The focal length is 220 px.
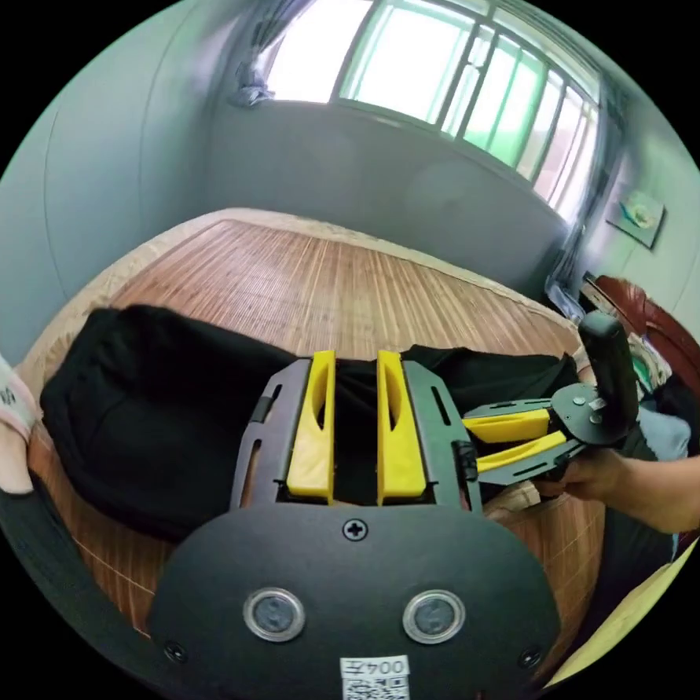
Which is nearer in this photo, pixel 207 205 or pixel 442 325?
pixel 442 325

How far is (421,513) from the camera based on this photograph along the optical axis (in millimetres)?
47

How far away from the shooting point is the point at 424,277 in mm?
711

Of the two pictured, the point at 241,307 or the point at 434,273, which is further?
the point at 434,273

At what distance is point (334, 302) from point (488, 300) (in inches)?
25.84

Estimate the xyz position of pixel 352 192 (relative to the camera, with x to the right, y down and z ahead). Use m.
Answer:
(0.012, -1.037, 1.248)

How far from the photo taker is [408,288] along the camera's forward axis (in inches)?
23.78

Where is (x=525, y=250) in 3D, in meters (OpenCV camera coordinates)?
(1.574, -0.912, 1.497)

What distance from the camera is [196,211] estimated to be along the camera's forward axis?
1.299 m

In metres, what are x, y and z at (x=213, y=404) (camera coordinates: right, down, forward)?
(-0.149, 0.058, 0.209)

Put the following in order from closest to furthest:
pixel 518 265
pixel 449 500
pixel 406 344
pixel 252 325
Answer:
pixel 449 500, pixel 252 325, pixel 406 344, pixel 518 265

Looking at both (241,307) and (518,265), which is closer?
(241,307)

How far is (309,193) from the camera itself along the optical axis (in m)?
1.251

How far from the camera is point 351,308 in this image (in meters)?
0.459

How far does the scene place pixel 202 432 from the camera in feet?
0.608

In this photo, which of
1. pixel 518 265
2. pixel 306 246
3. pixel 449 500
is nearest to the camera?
pixel 449 500

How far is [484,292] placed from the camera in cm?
81.5

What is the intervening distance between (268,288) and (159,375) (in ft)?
0.953

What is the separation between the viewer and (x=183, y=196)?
111.2 cm

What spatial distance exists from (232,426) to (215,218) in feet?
2.639

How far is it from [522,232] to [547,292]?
23.50 inches

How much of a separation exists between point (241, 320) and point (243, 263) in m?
0.221

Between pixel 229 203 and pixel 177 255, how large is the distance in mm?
1305
